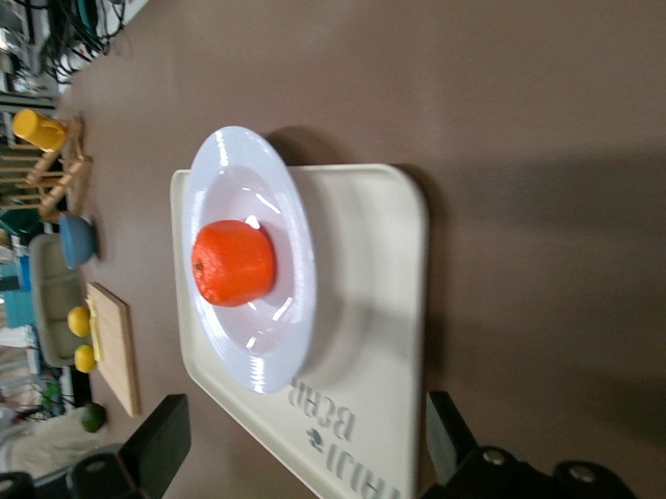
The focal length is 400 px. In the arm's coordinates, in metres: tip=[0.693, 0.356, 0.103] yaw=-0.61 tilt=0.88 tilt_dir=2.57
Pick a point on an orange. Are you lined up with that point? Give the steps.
Orange: at (232, 252)
Going straight down, the gripper lands at: (453, 338)
Offset right in the image ≈ -0.175 m
Offset up in the image ≈ 0.035 m
Image right, in the arm's axes = (cos(yaw), sin(yaw)) = (cos(-0.61), sin(-0.61)) = (0.820, -0.573)
Image up, in the arm's axes = (-sin(yaw), cos(yaw)) = (0.573, 0.820)
Move = offset right × image right + offset up × image up = -0.175 × (0.820, -0.573) + 0.035 × (0.573, 0.820) = (-0.123, 0.129) m
Target = tip + move = (0.693, 0.356) + (-0.123, 0.129) = (0.570, 0.485) m
Length of the move = √((-0.123)² + 0.129²) = 0.178 m
Lined up (within 0.02 m)? 0.178 ≥ 0.02, so no
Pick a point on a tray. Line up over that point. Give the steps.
Tray: at (340, 426)
Going straight down, the gripper lands at: (453, 338)
Offset right in the image ≈ -0.094 m
Offset up in the image ≈ -0.098 m
Image right, in the arm's axes = (cos(yaw), sin(yaw)) = (cos(-0.61), sin(-0.61)) = (0.820, -0.573)
Image up, in the arm's axes = (-sin(yaw), cos(yaw)) = (0.573, 0.820)
Move = offset right × image right + offset up × image up = -0.094 × (0.820, -0.573) + (-0.098) × (0.573, 0.820) = (-0.133, -0.026) m
Target = tip + move = (0.693, 0.356) + (-0.133, -0.026) = (0.560, 0.330) m
Length of the move = √((-0.133)² + (-0.026)²) = 0.136 m
Lined up already (within 0.02 m)? 0.136 ≥ 0.02, so no
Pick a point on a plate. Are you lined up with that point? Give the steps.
Plate: at (241, 181)
Going straight down, the gripper lands at: (453, 338)
Offset right in the image ≈ -0.217 m
Offset up in the image ≈ 0.094 m
Image right, in the arm's axes = (cos(yaw), sin(yaw)) = (cos(-0.61), sin(-0.61)) = (0.820, -0.573)
Image up, in the arm's axes = (-sin(yaw), cos(yaw)) = (0.573, 0.820)
Move = offset right × image right + offset up × image up = -0.217 × (0.820, -0.573) + 0.094 × (0.573, 0.820) = (-0.124, 0.201) m
Target = tip + move = (0.693, 0.356) + (-0.124, 0.201) = (0.569, 0.557) m
Length of the move = √((-0.124)² + 0.201²) = 0.236 m
Lined up (within 0.02 m)? 0.236 ≥ 0.02, so no
